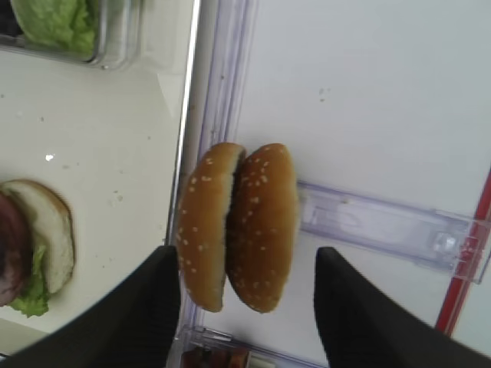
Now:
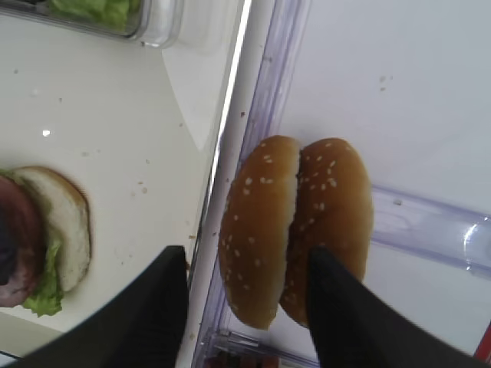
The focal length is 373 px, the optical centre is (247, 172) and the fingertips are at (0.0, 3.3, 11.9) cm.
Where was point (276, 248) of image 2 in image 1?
[215, 235]
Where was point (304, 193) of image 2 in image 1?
[244, 190]
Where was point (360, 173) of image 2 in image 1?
[287, 170]
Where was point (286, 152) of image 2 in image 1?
[226, 155]
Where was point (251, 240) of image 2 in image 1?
[195, 230]
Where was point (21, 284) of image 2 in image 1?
[9, 284]
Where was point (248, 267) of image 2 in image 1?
[194, 252]
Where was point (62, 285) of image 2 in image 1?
[48, 287]
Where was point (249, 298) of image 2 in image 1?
[197, 280]
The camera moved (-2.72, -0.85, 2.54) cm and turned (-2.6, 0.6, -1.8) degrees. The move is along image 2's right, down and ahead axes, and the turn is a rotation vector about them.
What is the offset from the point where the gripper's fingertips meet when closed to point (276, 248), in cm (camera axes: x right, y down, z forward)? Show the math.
In image 1: (215, 235)
Lens distortion: small
Without the rotation = (215, 235) rotated by (2.6, -0.6, 1.8) degrees = (210, 217)
Disparity in x = 210 - 276 = -66 px
Pixels from centre = 210 - 247 = -37 px
Depth = (focal length * move right - pixels from centre * move ahead) / disparity = (373 * (-2.72) - (-37) * 2.54) / (-66) = (-1014.56 - (-93.98)) / (-66) = -920.58 / (-66) = 13.9 cm
Right of the camera = (x - centre x) * depth / focal length = (276 - 247) * 13.9 / 373 = 1.1 cm
Down from the camera = (y - centre y) * depth / focal length = (248 - 172) * 13.9 / 373 = 2.8 cm
Offset = (right, down, depth) - fingertips = (1.1, 2.8, 13.9) - (0.0, 3.3, 11.9) = (1.1, -0.5, 2.0) cm
Would closing now pinch that exact spot? no
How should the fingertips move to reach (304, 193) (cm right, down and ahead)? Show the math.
In image 1: (244, 190)
Lens distortion: small
Without the rotation = (244, 190) rotated by (2.6, -0.6, 1.8) degrees = (240, 173)
Disparity in x = 240 - 304 = -64 px
Pixels from centre = 240 - 247 = -7 px
Depth = (focal length * move right - pixels from centre * move ahead) / disparity = (373 * (-2.72) - (-7) * 2.54) / (-64) = (-1014.56 - (-17.78)) / (-64) = -996.78 / (-64) = 15.6 cm
Right of the camera = (x - centre x) * depth / focal length = (304 - 247) * 15.6 / 373 = 2.4 cm
Down from the camera = (y - centre y) * depth / focal length = (193 - 172) * 15.6 / 373 = 0.9 cm
Offset = (right, down, depth) - fingertips = (2.4, 0.9, 15.6) - (0.0, 3.3, 11.9) = (2.4, -2.4, 3.7) cm
Would closing now pinch that exact spot? no
